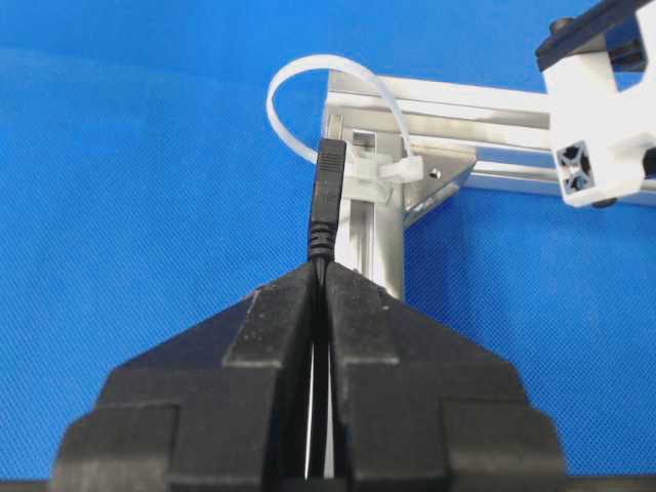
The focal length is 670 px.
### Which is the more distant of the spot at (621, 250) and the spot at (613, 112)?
spot at (621, 250)

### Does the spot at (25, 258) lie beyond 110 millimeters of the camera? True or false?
true

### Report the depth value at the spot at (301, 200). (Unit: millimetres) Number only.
258

